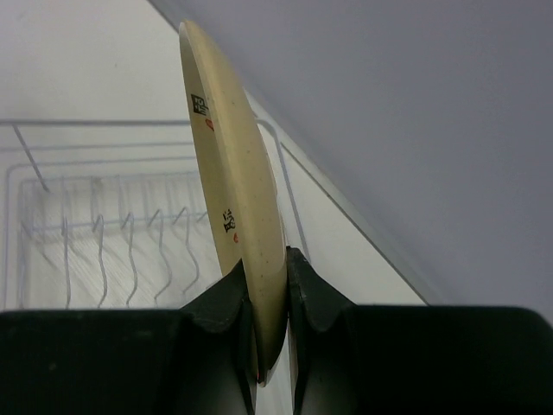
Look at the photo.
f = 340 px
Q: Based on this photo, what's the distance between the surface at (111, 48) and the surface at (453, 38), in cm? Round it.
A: Approximately 46cm
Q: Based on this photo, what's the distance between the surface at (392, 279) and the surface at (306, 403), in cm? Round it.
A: Approximately 48cm
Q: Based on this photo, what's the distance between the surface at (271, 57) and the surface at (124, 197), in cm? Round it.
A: Approximately 30cm
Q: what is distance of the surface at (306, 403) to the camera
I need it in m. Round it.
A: Approximately 0.07m
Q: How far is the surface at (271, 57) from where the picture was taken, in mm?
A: Approximately 514mm
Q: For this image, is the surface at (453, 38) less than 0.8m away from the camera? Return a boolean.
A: True
